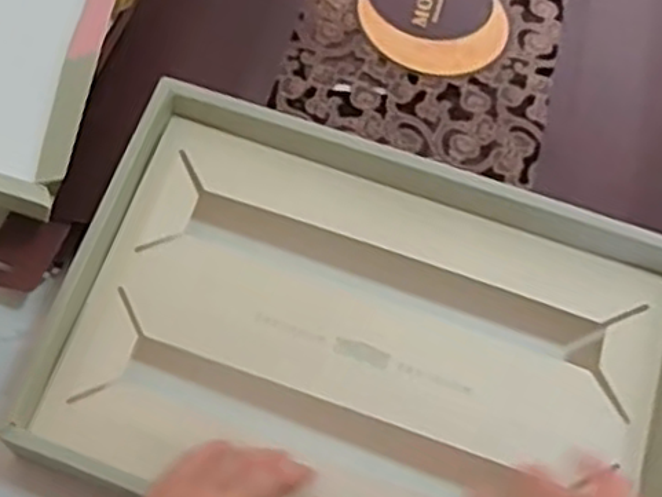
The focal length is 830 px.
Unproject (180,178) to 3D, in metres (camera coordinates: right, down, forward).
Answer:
(-0.112, -0.051, 0.603)

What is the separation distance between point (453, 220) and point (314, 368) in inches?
6.92

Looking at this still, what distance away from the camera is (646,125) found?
2.538 feet

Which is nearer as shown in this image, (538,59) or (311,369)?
(311,369)

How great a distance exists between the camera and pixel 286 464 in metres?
0.490

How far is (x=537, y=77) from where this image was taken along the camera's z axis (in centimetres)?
75.3

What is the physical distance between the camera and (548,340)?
629 mm

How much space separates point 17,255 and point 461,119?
37.2cm

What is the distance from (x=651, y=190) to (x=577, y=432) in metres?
0.258

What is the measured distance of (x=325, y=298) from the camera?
59.0cm

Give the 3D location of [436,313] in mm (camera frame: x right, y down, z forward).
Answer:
(70, 48, 617)

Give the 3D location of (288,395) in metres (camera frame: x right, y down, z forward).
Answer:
(-0.030, 0.098, 0.548)

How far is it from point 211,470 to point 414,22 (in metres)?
0.448

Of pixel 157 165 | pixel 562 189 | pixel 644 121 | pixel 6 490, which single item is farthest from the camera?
pixel 644 121

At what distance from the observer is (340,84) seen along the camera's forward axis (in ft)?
2.336

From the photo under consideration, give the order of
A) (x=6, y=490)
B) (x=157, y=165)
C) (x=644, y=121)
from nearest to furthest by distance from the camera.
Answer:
(x=6, y=490) < (x=157, y=165) < (x=644, y=121)

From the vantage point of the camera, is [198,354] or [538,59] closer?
[198,354]

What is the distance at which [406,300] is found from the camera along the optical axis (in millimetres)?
618

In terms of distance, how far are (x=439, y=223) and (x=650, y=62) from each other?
0.930 feet

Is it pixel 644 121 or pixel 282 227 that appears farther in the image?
pixel 644 121

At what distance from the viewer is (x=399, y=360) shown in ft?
1.845

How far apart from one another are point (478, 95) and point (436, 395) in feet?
0.927

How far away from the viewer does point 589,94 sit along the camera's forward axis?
76.2cm
